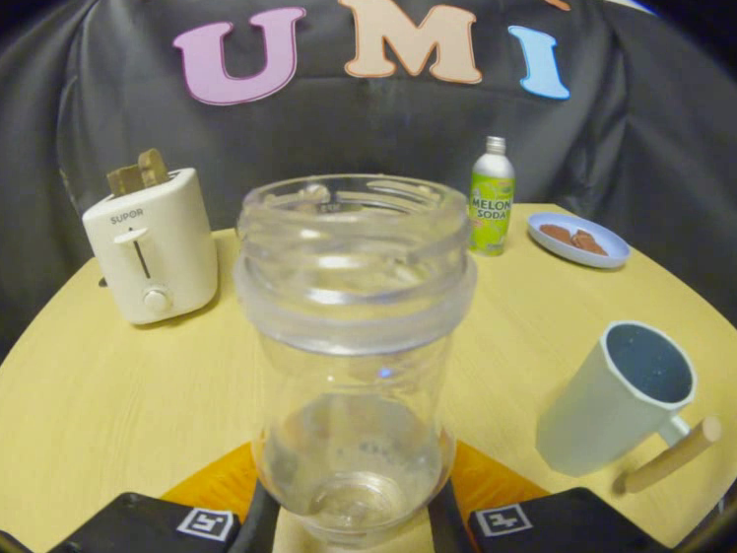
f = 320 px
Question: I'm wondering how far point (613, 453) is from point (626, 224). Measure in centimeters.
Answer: Estimated: 112.2cm.

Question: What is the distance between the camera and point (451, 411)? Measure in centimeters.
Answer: 21.4cm or so.

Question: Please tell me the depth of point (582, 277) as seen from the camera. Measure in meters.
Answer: Its depth is about 0.407m.

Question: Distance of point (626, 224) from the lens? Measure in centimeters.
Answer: Looks like 86.7cm.

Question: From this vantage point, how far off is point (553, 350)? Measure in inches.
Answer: It's roughly 10.6in from the lens.

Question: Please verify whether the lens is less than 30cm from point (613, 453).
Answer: Yes.

